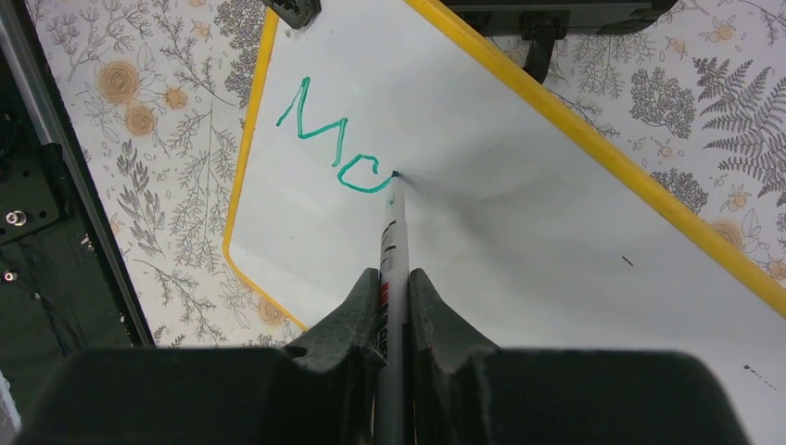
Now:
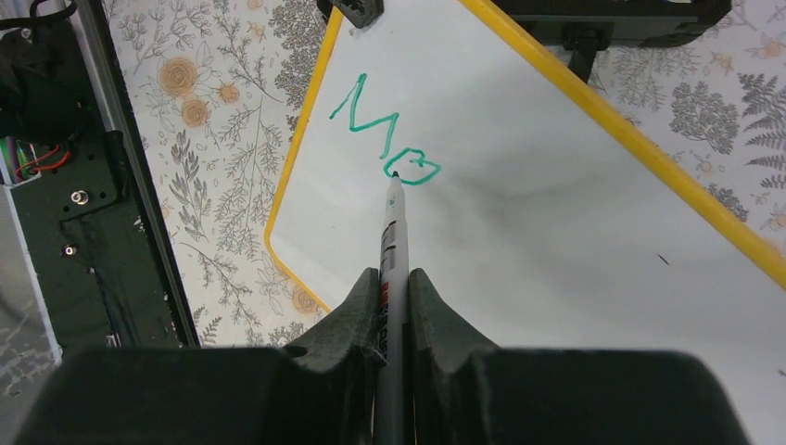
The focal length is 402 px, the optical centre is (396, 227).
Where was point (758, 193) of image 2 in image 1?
[716, 175]
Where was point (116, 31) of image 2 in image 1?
[44, 34]
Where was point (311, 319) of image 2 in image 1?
[280, 330]
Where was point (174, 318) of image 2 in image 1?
[133, 340]
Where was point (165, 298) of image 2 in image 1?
[121, 319]
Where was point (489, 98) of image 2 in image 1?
[440, 101]
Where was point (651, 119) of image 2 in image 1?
[611, 106]
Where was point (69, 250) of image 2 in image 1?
[8, 276]
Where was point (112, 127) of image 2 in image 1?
[48, 140]
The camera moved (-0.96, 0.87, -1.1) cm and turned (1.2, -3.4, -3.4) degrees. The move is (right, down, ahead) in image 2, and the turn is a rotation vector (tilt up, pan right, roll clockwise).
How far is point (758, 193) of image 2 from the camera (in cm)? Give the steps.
Match in image 1: (716, 175)
Lens distortion: small
Without the rotation = (716, 175) rotated by (-1.2, 3.4, 3.4) degrees = (759, 202)
Parallax in y = 202 - 193 = 9 px, too small to triangulate
Depth ≈ 35.8 cm
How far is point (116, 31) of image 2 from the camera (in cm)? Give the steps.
Match in image 1: (44, 34)
Lens distortion: small
Without the rotation = (44, 34) rotated by (-1.2, 3.4, 3.4) degrees = (98, 34)
Parallax in x = 98 - 116 = -18 px
Pixels from centre = 98 - 396 = -298 px
Depth = (focal length · move right - pixels from centre · move ahead) / parallax = (402 · (-0.96) - (-298) · (-1.1)) / (-18) = (-385.92 - 327.8) / (-18) = -713.72 / (-18) = 39.7 cm
